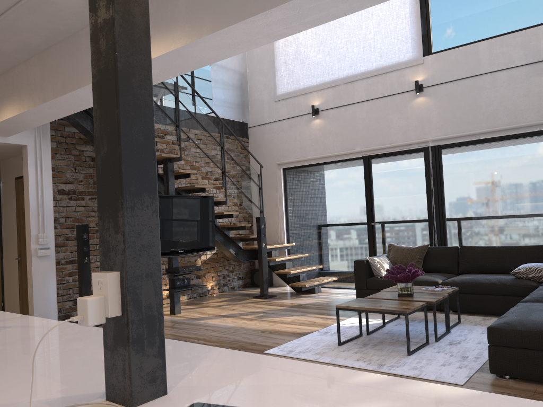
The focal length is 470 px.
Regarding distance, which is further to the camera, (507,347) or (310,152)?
(310,152)

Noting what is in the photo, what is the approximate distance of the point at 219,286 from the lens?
25.5 ft

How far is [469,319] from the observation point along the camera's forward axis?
481 cm

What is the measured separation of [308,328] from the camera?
480 cm

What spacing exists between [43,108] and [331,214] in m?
4.64

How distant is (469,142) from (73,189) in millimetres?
5146

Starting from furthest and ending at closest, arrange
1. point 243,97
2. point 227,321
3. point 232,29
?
1. point 243,97
2. point 227,321
3. point 232,29

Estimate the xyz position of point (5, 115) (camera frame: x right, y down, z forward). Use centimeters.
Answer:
(-254, -91, 448)

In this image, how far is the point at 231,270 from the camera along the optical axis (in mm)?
8009

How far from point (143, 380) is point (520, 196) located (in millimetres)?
5963

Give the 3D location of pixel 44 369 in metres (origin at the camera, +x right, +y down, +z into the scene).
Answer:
(-0.65, 0.46, 1.35)

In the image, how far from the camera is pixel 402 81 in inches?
266

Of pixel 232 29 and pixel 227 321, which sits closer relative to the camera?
pixel 232 29

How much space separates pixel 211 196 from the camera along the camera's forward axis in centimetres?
638

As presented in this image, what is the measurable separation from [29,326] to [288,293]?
5.50 meters

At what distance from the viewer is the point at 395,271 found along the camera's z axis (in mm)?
4435

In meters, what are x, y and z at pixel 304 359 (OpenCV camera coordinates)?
(0.26, 1.18, 3.73)

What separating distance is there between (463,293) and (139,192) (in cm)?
477

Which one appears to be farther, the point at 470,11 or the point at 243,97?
the point at 243,97

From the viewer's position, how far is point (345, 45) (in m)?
7.30

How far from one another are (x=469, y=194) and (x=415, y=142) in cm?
100

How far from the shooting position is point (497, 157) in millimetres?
6058

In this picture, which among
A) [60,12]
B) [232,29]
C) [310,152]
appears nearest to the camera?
[232,29]
